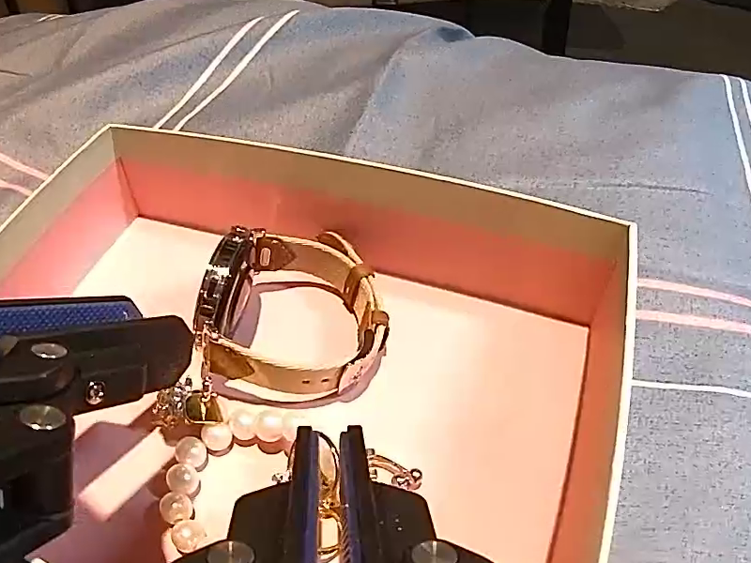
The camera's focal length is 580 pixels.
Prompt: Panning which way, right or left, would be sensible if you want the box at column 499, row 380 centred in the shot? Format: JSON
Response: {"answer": "right"}

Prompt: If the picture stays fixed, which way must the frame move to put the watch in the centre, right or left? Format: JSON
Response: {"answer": "left"}

